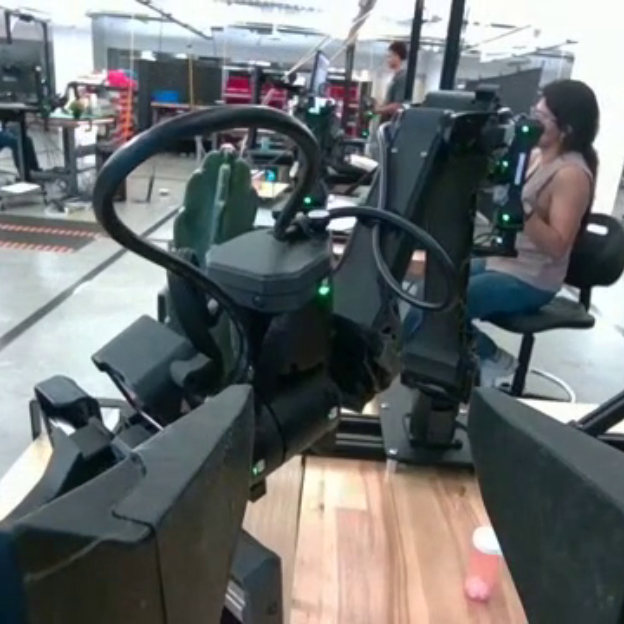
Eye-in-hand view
on the wrist cam picture how far up or down is the pink bottle at [484, 565] from where the fingers aim
=> According to the wrist camera, the pink bottle at [484, 565] sits relative to the claw's center line at 0.313 metres down.
Which way is the pink bottle at [484, 565] from the gripper, left or right?
=> Aligning the TCP with the pink bottle at [484, 565] requires a shift to the right.
Give the along-axis distance from the fingertip plane to the pink bottle at [484, 565].
=> The fingertips would come level with the pink bottle at [484, 565] after a forward move of 0.286 metres.
